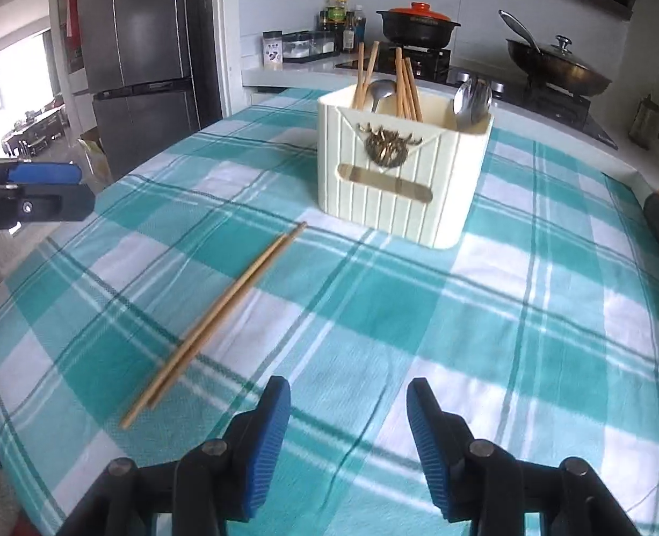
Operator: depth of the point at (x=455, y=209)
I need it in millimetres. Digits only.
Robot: 287
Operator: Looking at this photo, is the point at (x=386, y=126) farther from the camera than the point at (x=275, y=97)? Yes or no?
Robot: No.
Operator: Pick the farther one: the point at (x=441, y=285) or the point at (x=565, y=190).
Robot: point at (x=565, y=190)
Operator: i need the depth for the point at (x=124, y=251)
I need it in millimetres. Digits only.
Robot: 325
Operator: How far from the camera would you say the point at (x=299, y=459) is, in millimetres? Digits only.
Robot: 179
